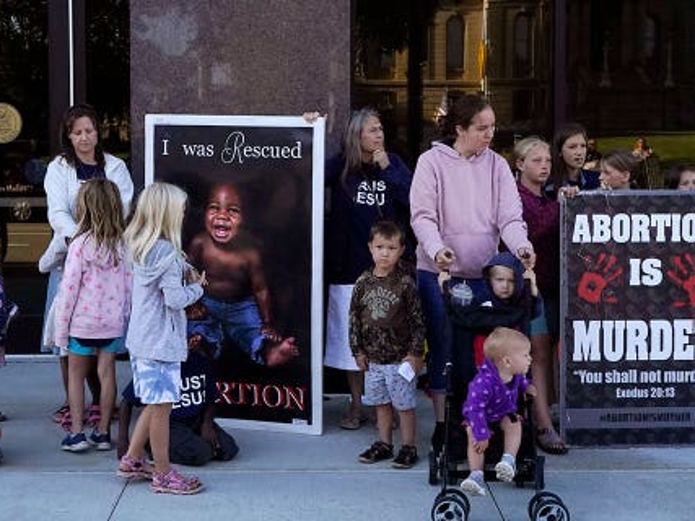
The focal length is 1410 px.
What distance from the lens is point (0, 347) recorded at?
7438 mm

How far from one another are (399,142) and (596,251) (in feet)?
8.11

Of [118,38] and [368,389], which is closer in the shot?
[368,389]

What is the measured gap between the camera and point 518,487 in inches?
250

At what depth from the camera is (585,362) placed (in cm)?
700

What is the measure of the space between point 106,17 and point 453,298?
12.6 ft

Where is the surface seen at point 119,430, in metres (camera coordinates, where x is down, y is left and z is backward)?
(0.82, 1.10, -6.79)

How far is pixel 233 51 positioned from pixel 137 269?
98.5 inches

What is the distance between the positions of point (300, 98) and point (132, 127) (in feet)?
3.31

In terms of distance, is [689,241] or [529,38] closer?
[689,241]

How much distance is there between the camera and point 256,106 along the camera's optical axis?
830 cm

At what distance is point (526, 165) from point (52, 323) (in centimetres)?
258

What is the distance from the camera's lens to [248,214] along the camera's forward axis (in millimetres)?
7314

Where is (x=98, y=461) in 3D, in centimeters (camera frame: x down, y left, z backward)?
(98, 121, -687)

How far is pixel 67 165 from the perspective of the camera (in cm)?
738

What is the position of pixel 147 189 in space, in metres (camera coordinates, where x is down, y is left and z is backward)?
(-0.31, 0.89, -6.25)

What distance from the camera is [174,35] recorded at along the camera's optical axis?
837cm

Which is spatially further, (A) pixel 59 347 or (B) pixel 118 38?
(B) pixel 118 38

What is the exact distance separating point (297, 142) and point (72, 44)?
8.33 feet

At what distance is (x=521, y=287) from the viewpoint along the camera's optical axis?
6.46 m

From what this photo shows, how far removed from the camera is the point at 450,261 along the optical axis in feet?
21.2
